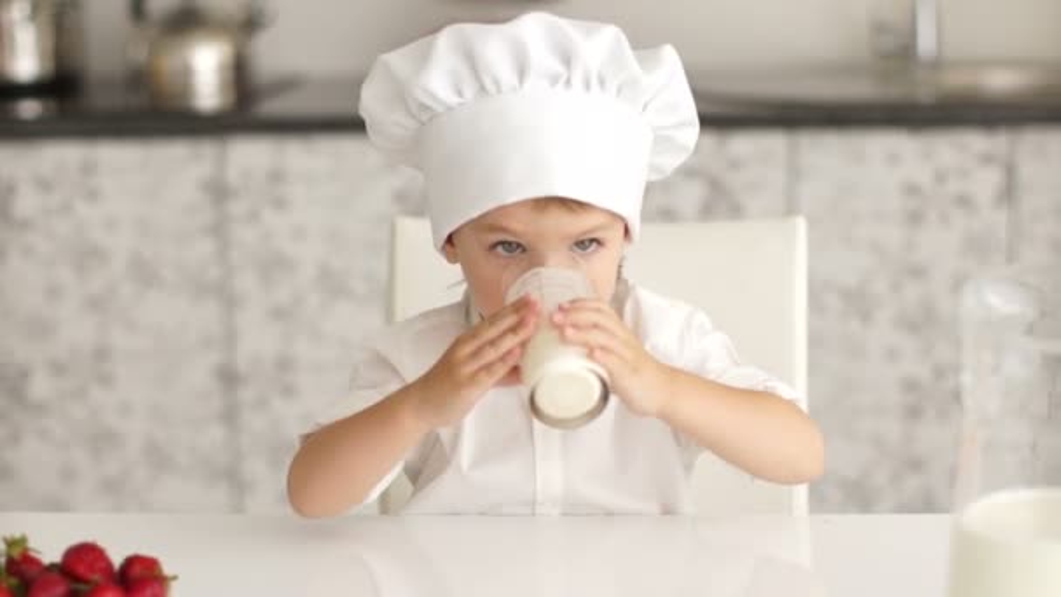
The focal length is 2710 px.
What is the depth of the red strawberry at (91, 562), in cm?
185.5
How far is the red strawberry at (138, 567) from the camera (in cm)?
186.2
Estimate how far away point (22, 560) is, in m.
1.85
